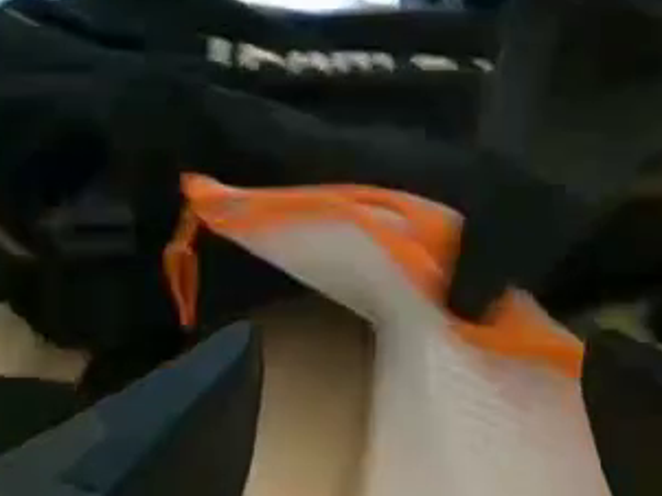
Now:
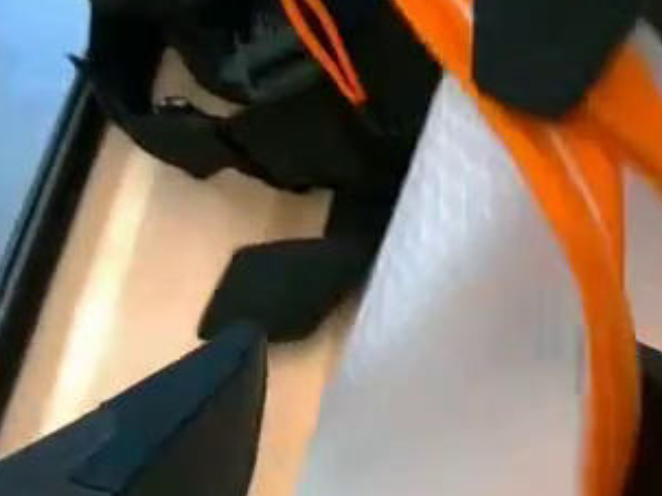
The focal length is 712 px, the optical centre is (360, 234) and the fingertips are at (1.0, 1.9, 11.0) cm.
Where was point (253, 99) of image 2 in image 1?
[58, 251]
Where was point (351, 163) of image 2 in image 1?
[116, 336]
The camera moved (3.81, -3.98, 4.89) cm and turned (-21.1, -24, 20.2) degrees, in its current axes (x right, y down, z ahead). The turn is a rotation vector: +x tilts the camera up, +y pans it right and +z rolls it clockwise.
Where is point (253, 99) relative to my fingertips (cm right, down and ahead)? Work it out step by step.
Same point in image 1: (58, 251)
Lens distortion: small
With the camera's turn undone = (58, 251) rotated by (21.1, 24, -20.2) degrees = (342, 40)
Shift in x = 342 − 253 = 89 px
Pixels from centre = 342 − 360 = -18 px
Depth = (focal length × move right − pixels from centre × move ahead) ÷ shift = (712 × 3.81 − (-18) × 4.89) ÷ 89 = (2712.72 − (-88.02)) ÷ 89 = 2800.74 ÷ 89 = 31.5 cm
Right of the camera = (x − centre x) × depth ÷ focal length = (253 − 360) × 31.5 ÷ 712 = -4.7 cm
Down from the camera = (y − centre y) × depth ÷ focal length = (99 − 234) × 31.5 ÷ 712 = -6.0 cm
Offset = (right, down, depth) − fingertips = (-4.7, -6.0, 31.5) − (1.0, 1.9, 11.0) = (-5.7, -7.9, 20.5) cm
Between the fingers? no
